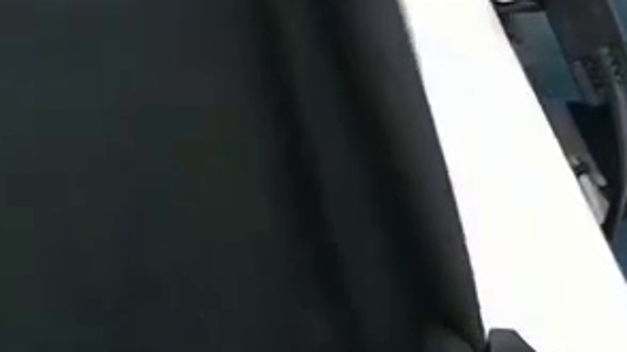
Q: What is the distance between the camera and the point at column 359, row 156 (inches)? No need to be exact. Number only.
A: 6
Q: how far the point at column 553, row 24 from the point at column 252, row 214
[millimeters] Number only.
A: 145
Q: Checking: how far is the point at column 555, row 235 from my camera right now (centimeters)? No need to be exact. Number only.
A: 21
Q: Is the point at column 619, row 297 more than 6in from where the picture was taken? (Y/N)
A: Y
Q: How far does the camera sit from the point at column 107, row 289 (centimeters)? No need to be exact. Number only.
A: 13
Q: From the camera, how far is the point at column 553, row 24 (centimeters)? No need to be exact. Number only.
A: 24
